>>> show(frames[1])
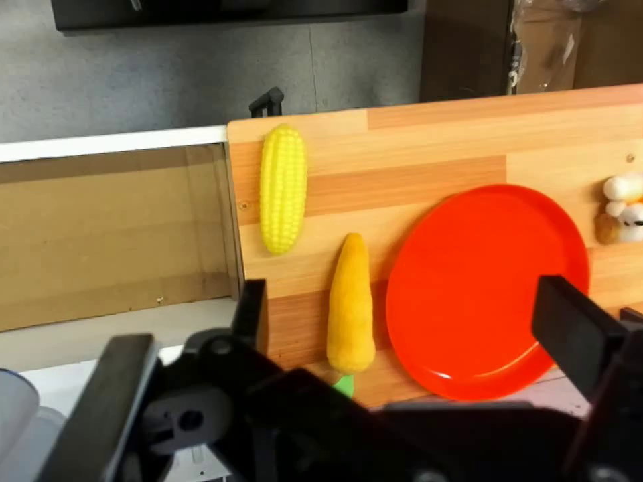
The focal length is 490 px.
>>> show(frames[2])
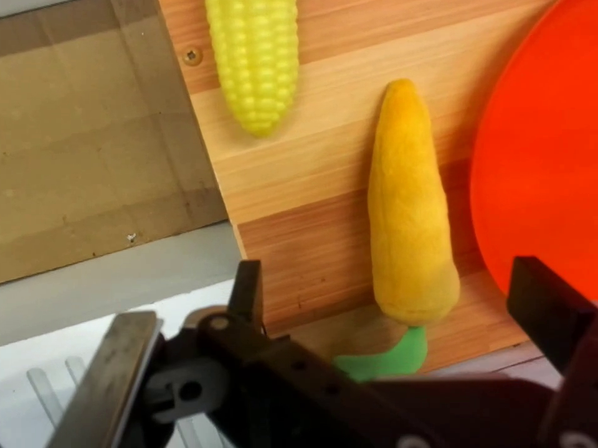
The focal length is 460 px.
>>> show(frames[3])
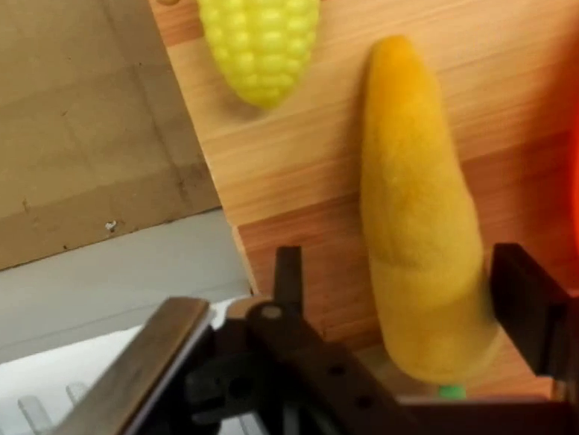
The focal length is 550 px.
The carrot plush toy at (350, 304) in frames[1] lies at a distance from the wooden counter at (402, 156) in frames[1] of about 4.8 inches.
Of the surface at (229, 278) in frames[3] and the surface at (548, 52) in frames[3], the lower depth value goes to the surface at (548, 52) in frames[3].
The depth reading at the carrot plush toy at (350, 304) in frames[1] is 14.4 inches.
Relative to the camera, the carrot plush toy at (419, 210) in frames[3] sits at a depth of 5.8 inches.
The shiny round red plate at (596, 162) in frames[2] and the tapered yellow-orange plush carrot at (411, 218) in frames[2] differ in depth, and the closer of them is the tapered yellow-orange plush carrot.
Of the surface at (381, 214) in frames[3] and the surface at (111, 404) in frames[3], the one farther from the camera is the surface at (381, 214) in frames[3].
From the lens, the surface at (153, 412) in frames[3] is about 3.6 inches away.
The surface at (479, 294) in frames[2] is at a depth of 9.3 inches.
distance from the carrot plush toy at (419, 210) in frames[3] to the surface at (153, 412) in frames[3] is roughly 3.4 inches
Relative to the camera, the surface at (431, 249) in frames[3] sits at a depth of 5.9 inches.
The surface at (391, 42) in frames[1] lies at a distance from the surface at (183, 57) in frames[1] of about 16.6 inches.
